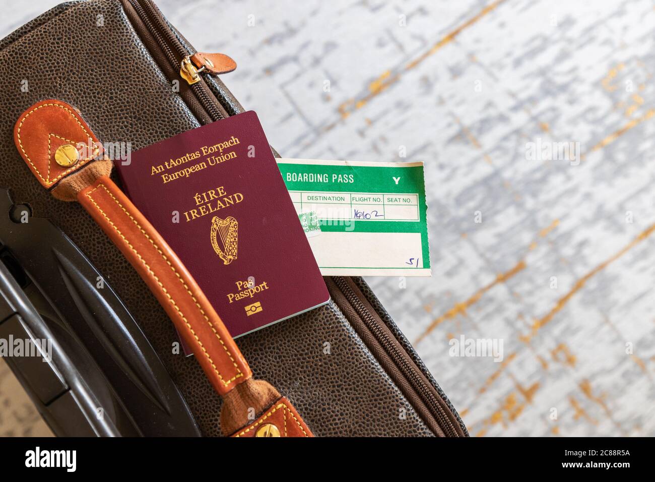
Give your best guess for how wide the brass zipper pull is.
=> 1.3 cm
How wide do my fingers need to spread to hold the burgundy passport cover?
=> 7.7 cm
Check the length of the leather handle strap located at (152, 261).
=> 23.6 cm
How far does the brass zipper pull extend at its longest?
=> 3.7 cm
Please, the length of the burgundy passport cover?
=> 13.0 cm
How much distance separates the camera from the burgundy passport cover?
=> 45.6 cm
